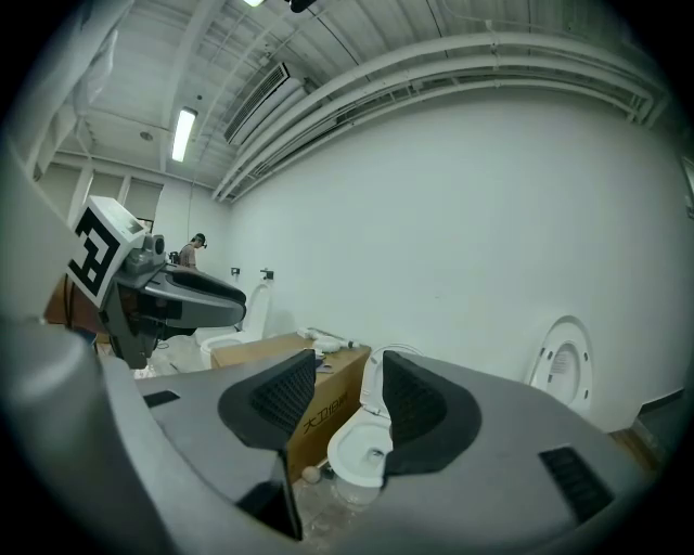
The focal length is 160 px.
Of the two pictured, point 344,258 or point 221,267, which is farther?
point 221,267

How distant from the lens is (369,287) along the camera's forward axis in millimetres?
1141

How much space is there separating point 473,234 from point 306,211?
1456 millimetres

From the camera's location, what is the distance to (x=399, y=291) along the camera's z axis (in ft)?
3.35

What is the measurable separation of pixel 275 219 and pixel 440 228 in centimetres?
182.4

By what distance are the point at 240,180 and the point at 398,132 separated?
245.9cm

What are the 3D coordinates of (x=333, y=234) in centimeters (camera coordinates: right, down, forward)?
(-12.5, -33.4, 136.3)

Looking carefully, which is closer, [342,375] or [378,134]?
[342,375]

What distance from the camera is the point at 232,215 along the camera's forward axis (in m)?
2.94

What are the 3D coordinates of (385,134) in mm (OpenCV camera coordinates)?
(324, -1211, 1157)

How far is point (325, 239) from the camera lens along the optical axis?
140.7 cm

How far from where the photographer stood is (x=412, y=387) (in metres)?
0.07

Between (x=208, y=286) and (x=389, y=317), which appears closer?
(x=208, y=286)

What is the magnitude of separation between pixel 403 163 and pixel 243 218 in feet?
8.96

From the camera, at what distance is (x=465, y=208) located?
828 mm

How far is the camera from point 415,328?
94.2 centimetres

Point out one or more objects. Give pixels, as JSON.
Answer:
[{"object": "bowl", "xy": [357, 452]}]

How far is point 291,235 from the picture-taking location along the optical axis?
1.70 metres
